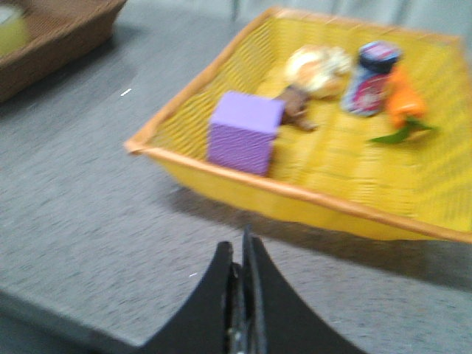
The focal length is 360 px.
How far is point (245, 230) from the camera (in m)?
0.308
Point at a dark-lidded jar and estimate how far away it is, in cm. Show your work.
Pixel: (363, 99)
Opposite edges: (354, 72), (386, 83)
Span in pixels = sqrt((386 - 354)**2 + (83 - 72)**2) = 34 px
Real span ~ 3.9 cm
Depth = focal length * real span / span in pixels = 360 * 3.9 / 34 = 41.3 cm
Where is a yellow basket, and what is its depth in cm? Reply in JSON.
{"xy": [333, 180], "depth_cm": 37.6}
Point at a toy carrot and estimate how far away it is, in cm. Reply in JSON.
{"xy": [405, 107], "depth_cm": 42.7}
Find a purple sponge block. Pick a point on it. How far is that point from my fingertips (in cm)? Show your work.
Where the fingertips would meet: pixel (242, 268), depth ~ 11.7 cm
Purple sponge block: pixel (245, 122), depth ~ 33.1 cm
Forward = object depth - fingertip depth = 33.1 - 11.7 = 21.4 cm
Right of the fingertips ~ 0.8 cm
Down from the fingertips ~ -7.4 cm
Distance = sqrt(forward**2 + right**2 + down**2) = sqrt(21.4**2 + 0.8**2 + (-7.4)**2) = 22.7 cm
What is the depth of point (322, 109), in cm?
47.8
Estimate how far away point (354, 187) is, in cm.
37.0
